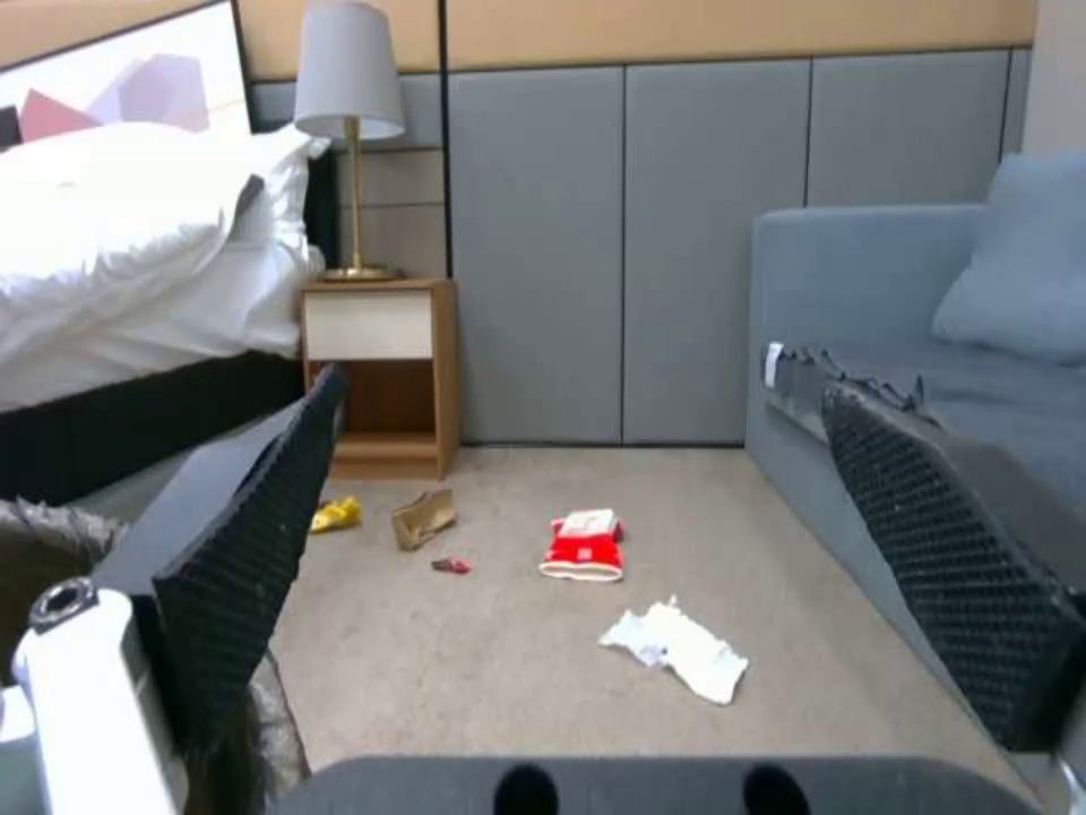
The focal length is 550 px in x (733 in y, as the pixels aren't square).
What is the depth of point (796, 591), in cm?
99.4
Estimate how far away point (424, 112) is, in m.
1.680
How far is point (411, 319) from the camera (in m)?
1.473
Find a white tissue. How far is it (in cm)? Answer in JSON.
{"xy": [665, 637], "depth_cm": 87.0}
